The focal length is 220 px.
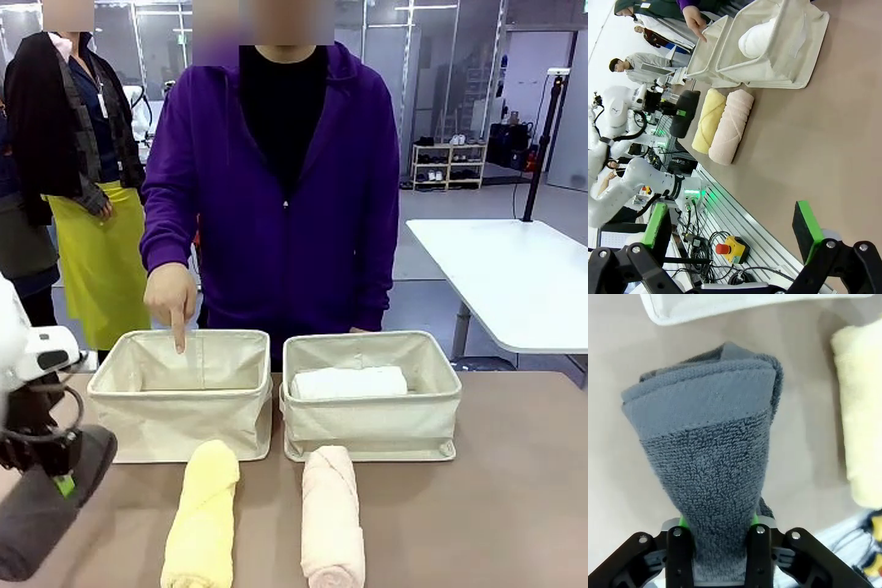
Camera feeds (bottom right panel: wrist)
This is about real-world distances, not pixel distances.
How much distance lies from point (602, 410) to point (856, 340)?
0.26 m

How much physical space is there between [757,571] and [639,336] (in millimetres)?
218

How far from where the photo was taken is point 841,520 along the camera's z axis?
0.31 m

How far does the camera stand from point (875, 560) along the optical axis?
57.2 cm

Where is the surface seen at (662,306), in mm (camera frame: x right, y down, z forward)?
(-67, -130, 178)

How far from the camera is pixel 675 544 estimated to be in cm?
9.4

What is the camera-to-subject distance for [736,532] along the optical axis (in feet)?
0.34

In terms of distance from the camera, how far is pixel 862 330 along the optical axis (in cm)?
16.3

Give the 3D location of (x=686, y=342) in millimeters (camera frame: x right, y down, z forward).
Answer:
(-46, -98, 200)

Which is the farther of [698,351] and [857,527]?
[857,527]

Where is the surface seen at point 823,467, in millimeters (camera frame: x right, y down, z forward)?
(114, 33, 271)

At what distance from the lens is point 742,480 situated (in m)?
0.10

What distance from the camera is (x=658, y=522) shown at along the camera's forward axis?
0.25 meters

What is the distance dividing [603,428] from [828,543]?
22.76 inches

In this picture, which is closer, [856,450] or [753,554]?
[753,554]

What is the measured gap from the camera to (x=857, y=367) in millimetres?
185

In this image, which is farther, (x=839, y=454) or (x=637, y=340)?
(x=839, y=454)

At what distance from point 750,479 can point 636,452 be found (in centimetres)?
16.8

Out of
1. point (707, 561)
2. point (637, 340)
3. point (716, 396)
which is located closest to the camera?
point (716, 396)

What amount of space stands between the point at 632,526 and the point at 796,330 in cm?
30.4

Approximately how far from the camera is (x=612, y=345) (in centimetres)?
18.6

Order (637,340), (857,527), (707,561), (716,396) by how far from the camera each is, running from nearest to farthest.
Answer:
(716,396) < (707,561) < (637,340) < (857,527)
